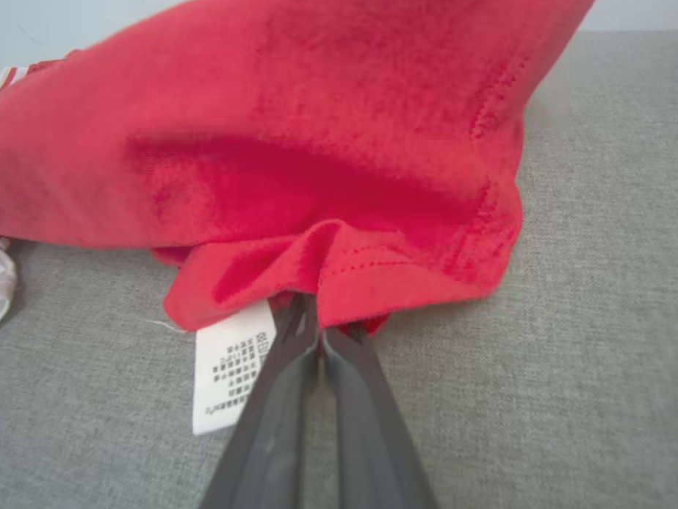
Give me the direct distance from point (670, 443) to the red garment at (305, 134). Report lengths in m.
0.114 metres

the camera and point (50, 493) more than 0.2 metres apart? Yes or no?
No

